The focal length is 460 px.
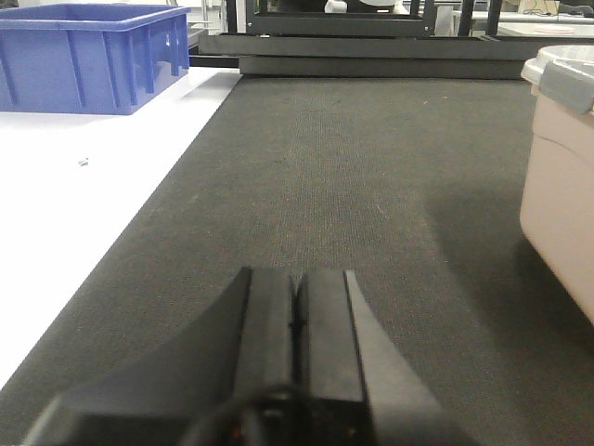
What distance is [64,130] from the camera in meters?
0.736

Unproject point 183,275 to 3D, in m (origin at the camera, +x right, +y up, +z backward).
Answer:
(-0.078, -0.055, -0.347)

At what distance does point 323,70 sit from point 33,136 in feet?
1.842

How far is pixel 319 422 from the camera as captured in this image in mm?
67

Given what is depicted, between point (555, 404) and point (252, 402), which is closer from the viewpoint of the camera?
point (252, 402)

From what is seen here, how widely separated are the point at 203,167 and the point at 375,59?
56.5 cm

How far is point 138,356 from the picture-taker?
0.276 m

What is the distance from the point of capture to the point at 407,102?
0.811 m

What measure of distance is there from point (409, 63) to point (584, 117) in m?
0.735

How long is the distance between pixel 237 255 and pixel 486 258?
20.0cm

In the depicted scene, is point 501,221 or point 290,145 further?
point 290,145

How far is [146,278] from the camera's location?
0.345 m

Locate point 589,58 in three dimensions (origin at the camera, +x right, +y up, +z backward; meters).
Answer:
(0.239, 0.114, -0.362)

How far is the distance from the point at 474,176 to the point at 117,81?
0.584m

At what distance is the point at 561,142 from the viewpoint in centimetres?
30.4

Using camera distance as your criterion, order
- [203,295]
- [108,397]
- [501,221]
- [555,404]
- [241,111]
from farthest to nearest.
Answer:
[241,111], [501,221], [203,295], [555,404], [108,397]

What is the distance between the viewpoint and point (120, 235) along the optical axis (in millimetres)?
404

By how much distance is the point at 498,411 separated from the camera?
244mm

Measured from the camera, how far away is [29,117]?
792 millimetres

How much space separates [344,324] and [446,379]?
0.673 ft

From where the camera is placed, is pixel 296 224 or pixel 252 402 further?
pixel 296 224

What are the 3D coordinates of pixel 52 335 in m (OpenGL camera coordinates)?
(-0.149, -0.085, -0.292)

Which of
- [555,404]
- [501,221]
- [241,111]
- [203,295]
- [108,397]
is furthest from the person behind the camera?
[241,111]
